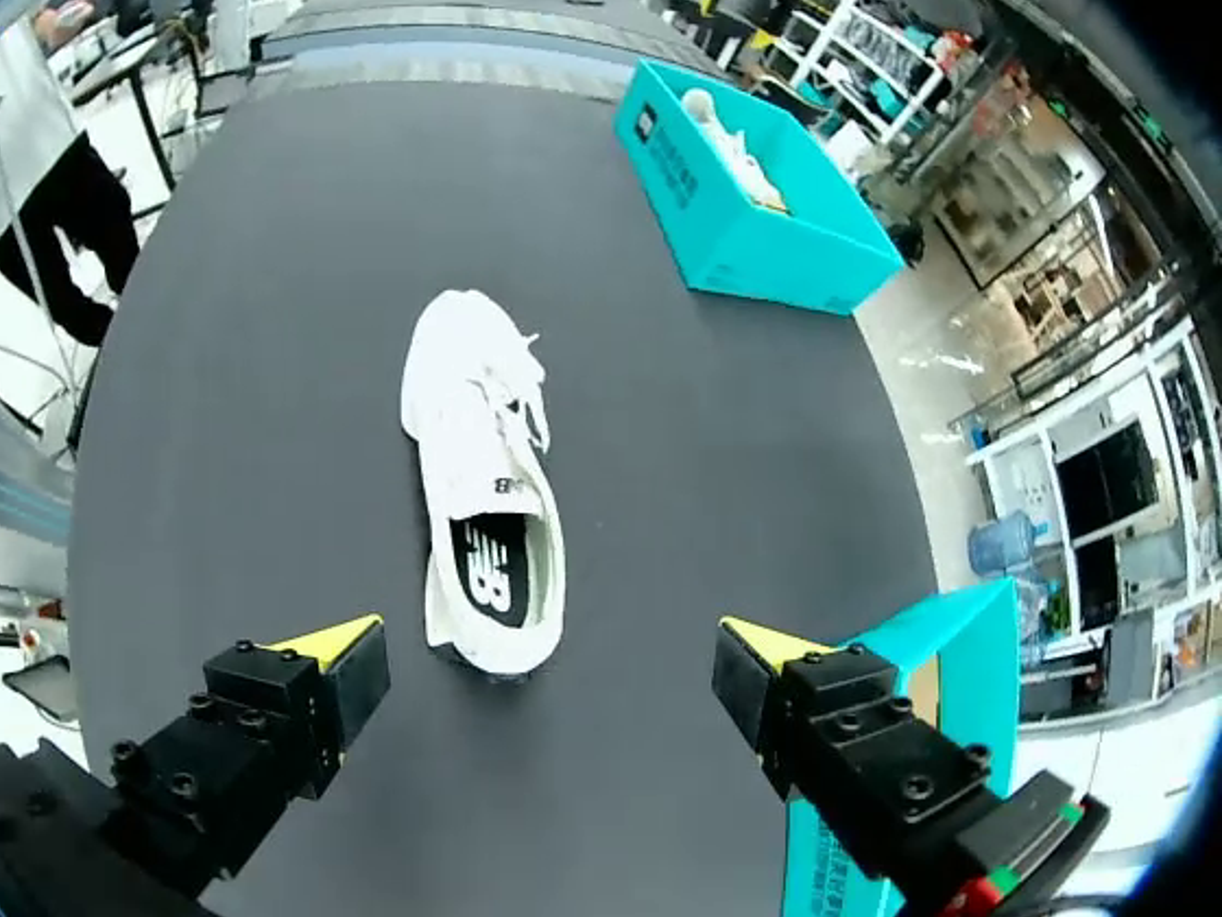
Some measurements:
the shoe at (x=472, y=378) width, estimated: 7cm
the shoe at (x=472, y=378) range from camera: 30cm
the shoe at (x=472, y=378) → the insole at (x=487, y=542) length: 11cm
